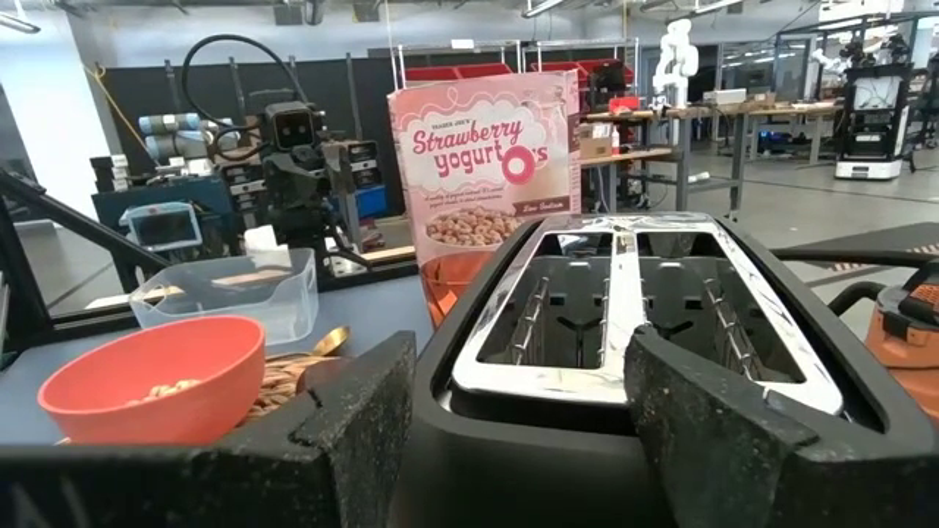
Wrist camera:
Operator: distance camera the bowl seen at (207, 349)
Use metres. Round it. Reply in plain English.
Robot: That's 0.42 meters.
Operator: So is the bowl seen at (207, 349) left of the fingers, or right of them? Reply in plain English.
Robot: That's left.
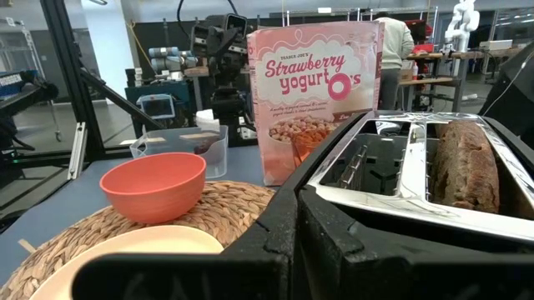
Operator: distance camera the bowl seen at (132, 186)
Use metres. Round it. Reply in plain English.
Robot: That's 0.43 meters.
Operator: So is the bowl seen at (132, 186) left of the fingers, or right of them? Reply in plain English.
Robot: That's left.
